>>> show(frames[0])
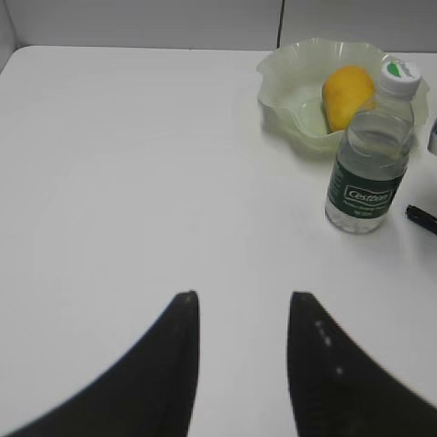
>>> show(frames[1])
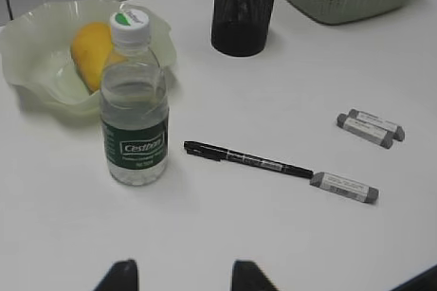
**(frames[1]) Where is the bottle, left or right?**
Left

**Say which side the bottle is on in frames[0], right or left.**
Right

